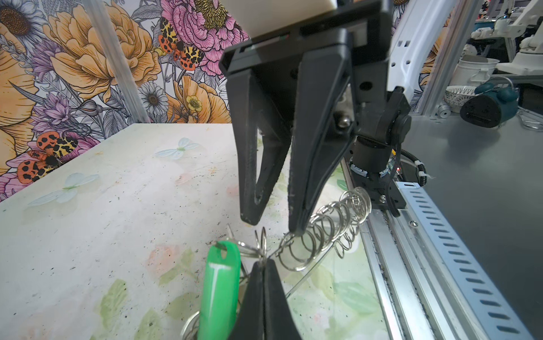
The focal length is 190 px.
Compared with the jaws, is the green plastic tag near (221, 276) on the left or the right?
left

